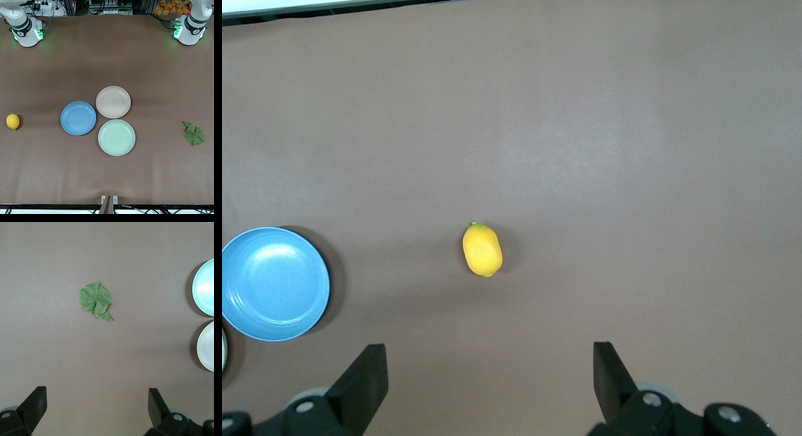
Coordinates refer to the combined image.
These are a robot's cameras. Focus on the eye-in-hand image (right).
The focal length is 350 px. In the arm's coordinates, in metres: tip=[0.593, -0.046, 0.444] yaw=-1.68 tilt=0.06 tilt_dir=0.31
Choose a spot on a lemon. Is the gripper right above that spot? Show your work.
Lemon: pixel (483, 251)
Going straight down, the gripper lands at: (512, 237)
Offset right in the picture ≈ -0.046 m
Offset up in the picture ≈ -0.014 m
Picture right, in the arm's axes = (cos(yaw), sin(yaw)) = (cos(-1.68), sin(-1.68)) = (-0.109, -0.994)
Picture up, in the arm's axes = (-sin(yaw), cos(yaw)) = (0.994, -0.109)
Move = offset right × picture right + offset up × picture up = -0.046 × (-0.109, -0.994) + (-0.014) × (0.994, -0.109) = (-0.009, 0.047) m
Target = tip + move = (0.593, -0.046) + (-0.009, 0.047) = (0.584, 0.001) m
Length of the move = √((-0.009)² + 0.047²) = 0.048 m
Lined up (within 0.02 m)? 0.048 ≥ 0.02, so no
